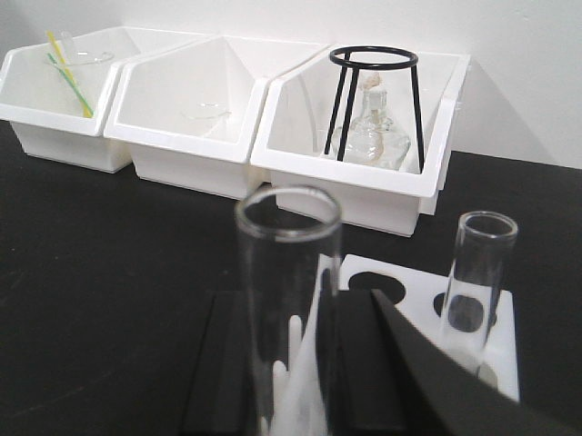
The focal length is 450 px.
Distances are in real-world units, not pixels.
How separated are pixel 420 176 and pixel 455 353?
206 mm

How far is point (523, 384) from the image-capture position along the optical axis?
0.263m

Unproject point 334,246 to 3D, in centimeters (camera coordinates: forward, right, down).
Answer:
(9.1, 0.9, 0.9)

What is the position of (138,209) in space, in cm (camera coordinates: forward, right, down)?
(42.7, -14.4, 0.5)

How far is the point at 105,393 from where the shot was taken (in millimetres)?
253

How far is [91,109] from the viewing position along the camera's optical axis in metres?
0.550

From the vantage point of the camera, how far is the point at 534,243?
384 mm

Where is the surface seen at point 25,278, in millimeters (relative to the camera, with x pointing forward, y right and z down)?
(340, -199, 56)

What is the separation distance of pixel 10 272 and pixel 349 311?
336 mm

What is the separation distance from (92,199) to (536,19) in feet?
1.578

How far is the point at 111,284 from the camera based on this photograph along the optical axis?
33.4 centimetres

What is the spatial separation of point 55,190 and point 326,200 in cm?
43.5

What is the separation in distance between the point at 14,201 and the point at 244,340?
0.435 m

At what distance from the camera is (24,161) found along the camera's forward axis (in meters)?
0.520

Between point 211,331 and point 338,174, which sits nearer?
point 211,331

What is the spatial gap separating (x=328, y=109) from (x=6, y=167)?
365mm

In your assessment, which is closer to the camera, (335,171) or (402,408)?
(402,408)

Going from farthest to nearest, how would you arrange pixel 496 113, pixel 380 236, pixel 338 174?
pixel 496 113
pixel 380 236
pixel 338 174

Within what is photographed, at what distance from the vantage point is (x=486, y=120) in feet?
1.726

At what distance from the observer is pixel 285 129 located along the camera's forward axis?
423mm

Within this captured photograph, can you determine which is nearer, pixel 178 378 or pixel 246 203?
pixel 178 378

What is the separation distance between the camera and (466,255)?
132 millimetres

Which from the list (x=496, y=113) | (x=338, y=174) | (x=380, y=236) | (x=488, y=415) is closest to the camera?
(x=488, y=415)
